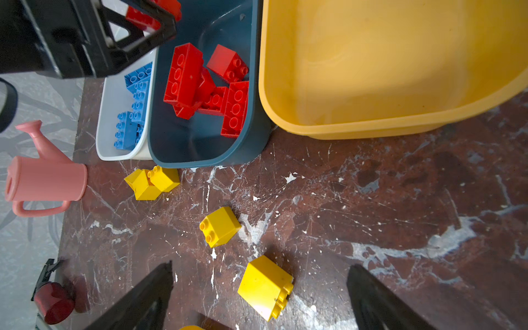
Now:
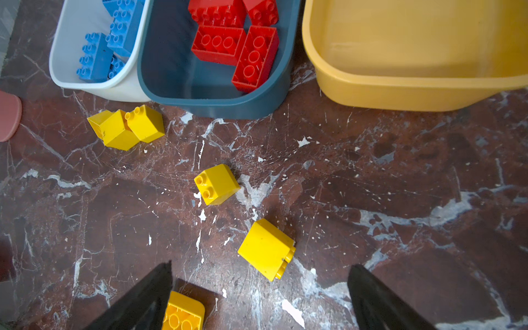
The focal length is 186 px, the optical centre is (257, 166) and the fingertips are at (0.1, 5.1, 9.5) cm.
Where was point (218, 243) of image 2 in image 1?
[228, 280]
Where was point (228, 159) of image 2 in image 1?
[229, 201]
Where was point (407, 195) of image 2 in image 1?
[399, 224]
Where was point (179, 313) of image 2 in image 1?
out of view
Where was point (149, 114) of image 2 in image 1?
[164, 170]
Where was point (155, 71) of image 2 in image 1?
[160, 138]
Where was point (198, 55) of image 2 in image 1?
[196, 111]
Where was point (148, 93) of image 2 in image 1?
[156, 160]
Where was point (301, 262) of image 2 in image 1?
[301, 299]
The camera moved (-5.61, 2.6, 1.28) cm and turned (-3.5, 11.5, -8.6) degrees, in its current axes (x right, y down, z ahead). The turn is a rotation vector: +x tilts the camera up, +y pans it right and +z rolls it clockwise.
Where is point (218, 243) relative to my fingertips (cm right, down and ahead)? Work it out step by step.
Match in image 1: (228, 280)
Lens distortion: small
Corrected for the turn = (228, 280) rotated by (3.5, -11.5, 8.6) degrees = (173, 263)
Parallax in x = 173 - 218 = -45 px
Pixels from centre = 173 - 257 = -84 px
Depth = (focal length × move right - pixels from centre × move ahead) / parallax = (186 × (-5.61) - (-84) × 1.28) / (-45) = (-1043.46 - (-107.52)) / (-45) = -935.94 / (-45) = 20.8 cm
Right of the camera ≈ -4.4 cm
Down from the camera ≈ 8.0 cm
Offset = (right, down, depth) - fingertips = (-4.4, 8.0, 20.8) - (0.1, 5.1, 9.5) = (-4.5, 2.9, 11.3) cm
If I closed now, would that point be between the fingertips? no
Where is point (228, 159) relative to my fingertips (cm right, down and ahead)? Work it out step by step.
Match in image 1: (229, 201)
Lens distortion: small
Corrected for the turn = (229, 201) rotated by (3.5, -11.5, 8.6) degrees = (185, 183)
Parallax in x = 185 - 228 = -43 px
Pixels from centre = 185 - 257 = -72 px
Depth = (focal length × move right - pixels from centre × move ahead) / parallax = (186 × (-5.61) - (-72) × 1.28) / (-43) = (-1043.46 - (-92.16)) / (-43) = -951.3 / (-43) = 22.1 cm
Right of the camera = (x - centre x) × depth / focal length = (228 - 257) × 22.1 / 186 = -3.4 cm
Down from the camera = (y - centre y) × depth / focal length = (159 - 166) × 22.1 / 186 = -0.8 cm
Offset = (right, down, depth) - fingertips = (-3.4, -0.8, 22.1) - (0.1, 5.1, 9.5) = (-3.5, -5.9, 12.6) cm
If I closed now, would that point be between the fingertips? no
